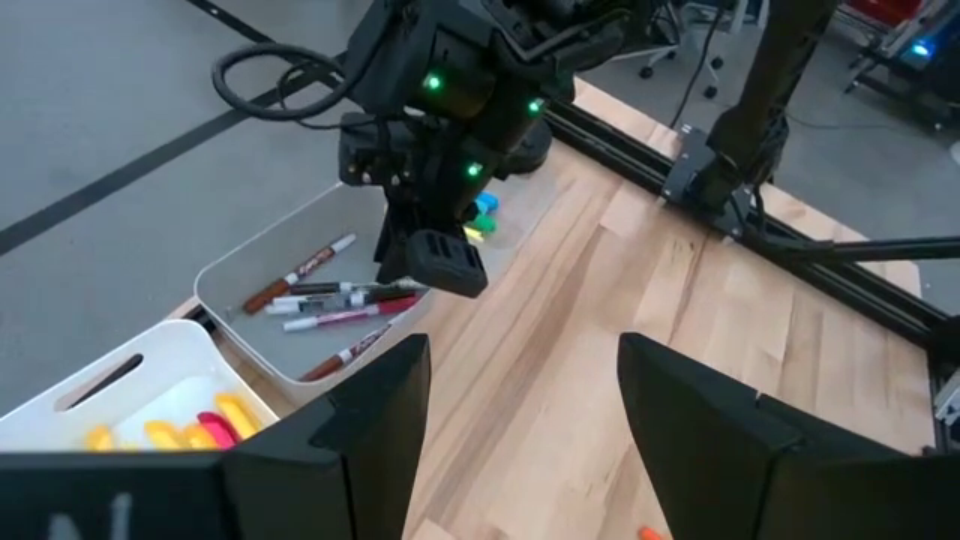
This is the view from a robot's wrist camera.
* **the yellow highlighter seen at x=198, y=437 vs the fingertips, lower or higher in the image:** Lower
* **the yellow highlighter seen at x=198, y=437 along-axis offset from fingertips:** 21 centimetres
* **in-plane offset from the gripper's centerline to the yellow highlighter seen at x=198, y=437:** 23 centimetres left, 19 centimetres down
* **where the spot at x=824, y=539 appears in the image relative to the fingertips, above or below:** Below
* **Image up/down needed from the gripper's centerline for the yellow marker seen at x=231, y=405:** Down
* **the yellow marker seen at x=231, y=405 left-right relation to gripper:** Left
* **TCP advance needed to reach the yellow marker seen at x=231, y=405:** 24 centimetres
